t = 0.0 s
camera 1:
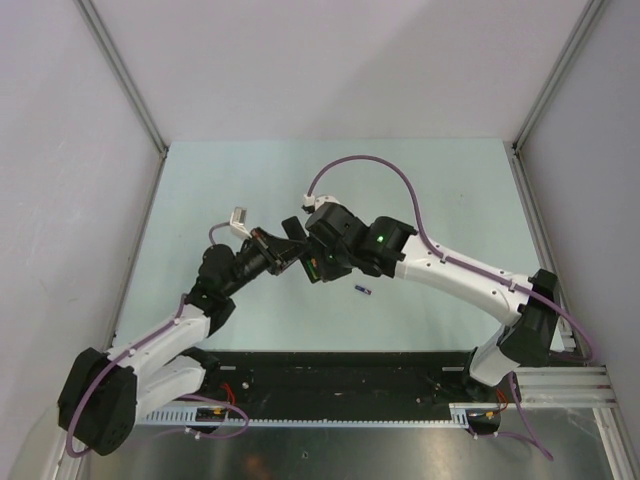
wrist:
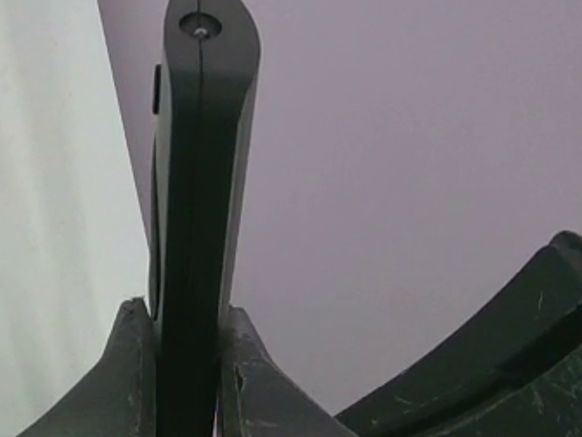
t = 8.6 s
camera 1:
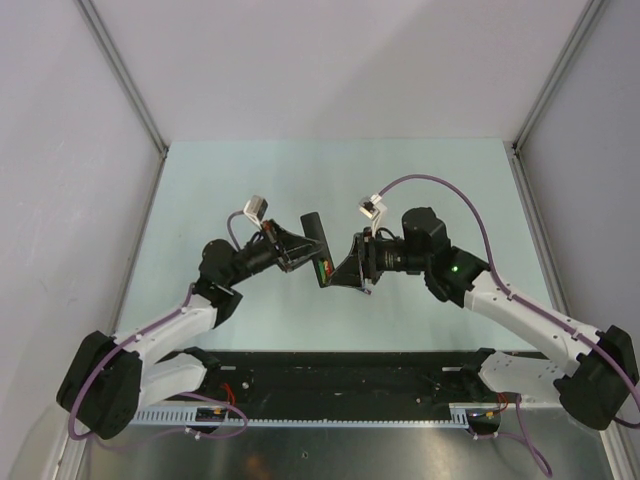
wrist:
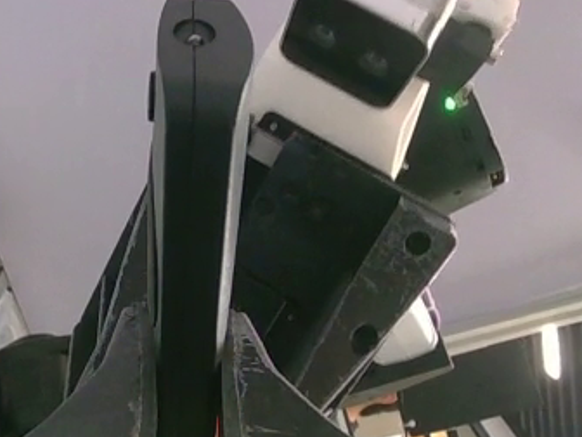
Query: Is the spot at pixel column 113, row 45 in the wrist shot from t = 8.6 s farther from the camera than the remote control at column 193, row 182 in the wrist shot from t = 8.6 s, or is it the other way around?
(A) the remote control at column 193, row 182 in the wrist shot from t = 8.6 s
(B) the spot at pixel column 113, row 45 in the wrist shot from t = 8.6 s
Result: (B)
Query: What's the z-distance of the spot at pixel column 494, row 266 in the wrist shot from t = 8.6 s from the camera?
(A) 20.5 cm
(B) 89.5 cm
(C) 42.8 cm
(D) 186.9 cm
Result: (B)
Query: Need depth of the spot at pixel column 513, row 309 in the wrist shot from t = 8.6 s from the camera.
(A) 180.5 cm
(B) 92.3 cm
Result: (B)
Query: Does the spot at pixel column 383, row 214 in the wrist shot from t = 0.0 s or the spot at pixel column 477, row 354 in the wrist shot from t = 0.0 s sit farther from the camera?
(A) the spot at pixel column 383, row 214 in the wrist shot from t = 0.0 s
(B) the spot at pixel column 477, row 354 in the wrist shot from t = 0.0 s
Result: (A)
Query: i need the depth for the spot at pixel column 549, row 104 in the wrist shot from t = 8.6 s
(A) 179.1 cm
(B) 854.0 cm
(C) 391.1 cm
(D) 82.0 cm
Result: (D)
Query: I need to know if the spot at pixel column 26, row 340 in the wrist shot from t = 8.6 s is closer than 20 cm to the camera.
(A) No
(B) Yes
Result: (A)
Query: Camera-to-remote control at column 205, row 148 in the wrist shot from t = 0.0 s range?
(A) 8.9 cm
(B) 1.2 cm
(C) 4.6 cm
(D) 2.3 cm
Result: (A)
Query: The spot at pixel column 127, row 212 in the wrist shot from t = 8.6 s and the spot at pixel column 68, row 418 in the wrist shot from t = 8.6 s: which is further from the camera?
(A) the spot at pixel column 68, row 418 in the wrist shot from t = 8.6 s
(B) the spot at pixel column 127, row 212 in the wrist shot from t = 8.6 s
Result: (B)
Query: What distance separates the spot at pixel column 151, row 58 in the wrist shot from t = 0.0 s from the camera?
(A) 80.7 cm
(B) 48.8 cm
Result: (A)
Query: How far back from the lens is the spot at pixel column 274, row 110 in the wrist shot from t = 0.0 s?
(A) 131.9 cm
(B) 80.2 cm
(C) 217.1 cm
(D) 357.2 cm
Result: (B)
